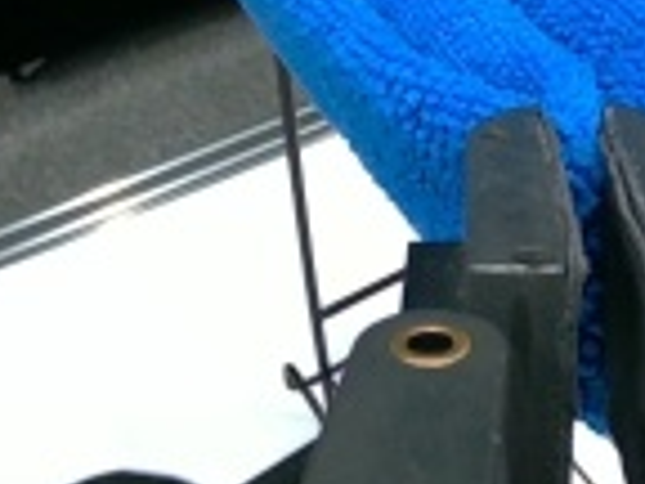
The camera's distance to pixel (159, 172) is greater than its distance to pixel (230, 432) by three feet.
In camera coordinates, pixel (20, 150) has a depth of five feet.
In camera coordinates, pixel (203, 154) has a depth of five feet.
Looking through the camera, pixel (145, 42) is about five feet away.
